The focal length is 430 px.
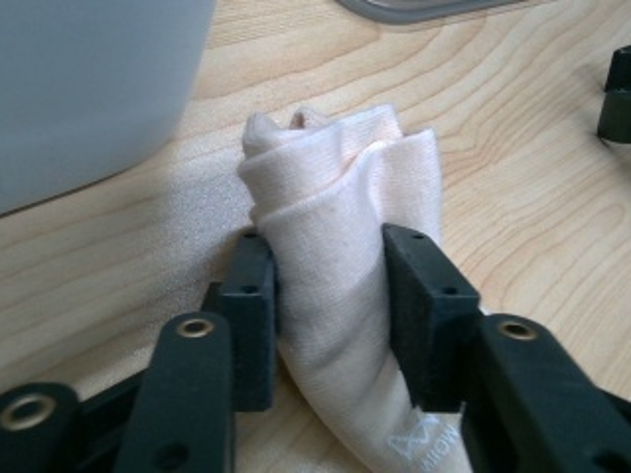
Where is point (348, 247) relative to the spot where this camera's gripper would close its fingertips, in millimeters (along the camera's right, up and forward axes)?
(4, 5, -28)

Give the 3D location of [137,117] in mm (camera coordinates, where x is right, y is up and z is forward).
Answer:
(-40, 27, 93)

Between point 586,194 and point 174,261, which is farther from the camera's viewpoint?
point 586,194

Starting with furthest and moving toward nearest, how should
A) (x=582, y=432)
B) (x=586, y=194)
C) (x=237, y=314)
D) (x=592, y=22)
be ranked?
(x=592, y=22), (x=586, y=194), (x=237, y=314), (x=582, y=432)

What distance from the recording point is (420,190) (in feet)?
0.331

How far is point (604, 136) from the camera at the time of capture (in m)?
0.216

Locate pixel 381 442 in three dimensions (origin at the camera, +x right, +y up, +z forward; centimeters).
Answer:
(1.3, -4.1, 8.6)

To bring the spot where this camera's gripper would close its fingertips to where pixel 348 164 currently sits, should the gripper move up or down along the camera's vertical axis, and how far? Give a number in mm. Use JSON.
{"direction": "up", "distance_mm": 23}

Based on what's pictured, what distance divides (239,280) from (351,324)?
0.025 meters

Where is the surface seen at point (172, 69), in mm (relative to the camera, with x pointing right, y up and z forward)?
(-30, 35, 89)

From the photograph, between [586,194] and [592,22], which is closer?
[586,194]

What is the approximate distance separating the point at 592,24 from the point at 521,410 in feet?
1.050

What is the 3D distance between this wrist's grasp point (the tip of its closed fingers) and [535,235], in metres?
0.099

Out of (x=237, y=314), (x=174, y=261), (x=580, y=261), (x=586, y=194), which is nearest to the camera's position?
(x=237, y=314)

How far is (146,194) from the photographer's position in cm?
11.3

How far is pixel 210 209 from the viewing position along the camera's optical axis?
11.9 centimetres

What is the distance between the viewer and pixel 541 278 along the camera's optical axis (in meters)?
0.160

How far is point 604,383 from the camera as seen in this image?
149mm

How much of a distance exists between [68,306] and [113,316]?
10 millimetres

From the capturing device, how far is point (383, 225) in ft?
0.324

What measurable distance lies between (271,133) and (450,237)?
0.287 feet

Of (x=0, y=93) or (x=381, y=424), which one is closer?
(x=0, y=93)

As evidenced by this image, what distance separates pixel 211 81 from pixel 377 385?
10.7cm

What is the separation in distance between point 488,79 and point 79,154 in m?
0.184

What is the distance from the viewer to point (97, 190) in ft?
0.354

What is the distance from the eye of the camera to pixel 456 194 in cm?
16.2

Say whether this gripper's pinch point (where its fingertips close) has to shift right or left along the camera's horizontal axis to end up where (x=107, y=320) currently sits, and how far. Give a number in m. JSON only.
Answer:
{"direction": "left", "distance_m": 0.050}
